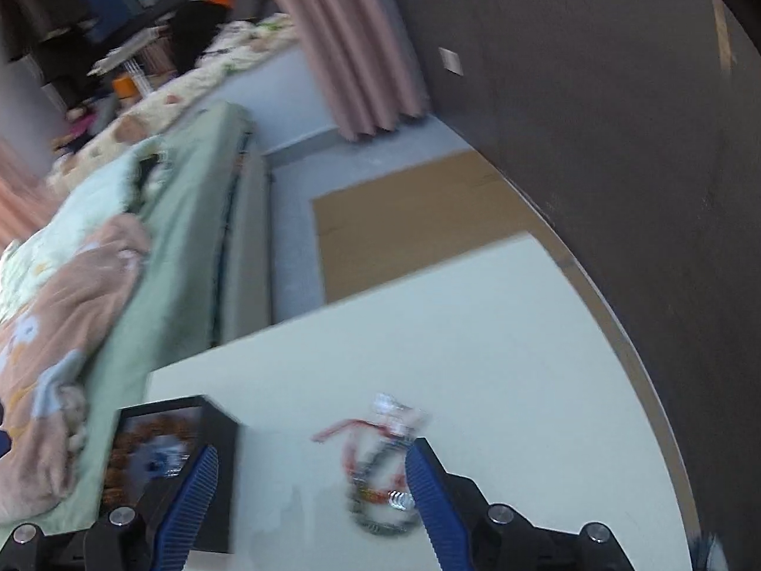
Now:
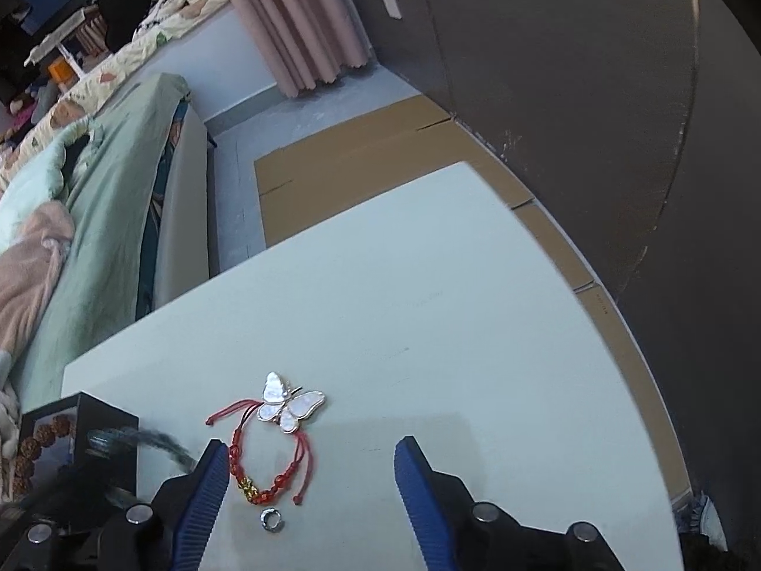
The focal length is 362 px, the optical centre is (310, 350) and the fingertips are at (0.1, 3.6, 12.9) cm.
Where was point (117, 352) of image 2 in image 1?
[209, 367]
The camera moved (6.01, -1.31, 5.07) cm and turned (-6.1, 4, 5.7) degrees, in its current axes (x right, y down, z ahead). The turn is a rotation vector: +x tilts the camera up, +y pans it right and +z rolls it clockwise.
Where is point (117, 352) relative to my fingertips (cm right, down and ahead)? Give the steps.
In image 1: (209, 367)
Lens distortion: too large to triangulate
Depth ≈ 30.9 cm
Right of the camera ≈ -18.3 cm
Down from the camera ≈ 0.2 cm
Offset = (right, down, depth) − fingertips = (-18.3, 0.2, 30.9) − (0.1, 3.6, 12.9) = (-18.4, -3.4, 18.0) cm
Would the fingertips close on that exact spot? no
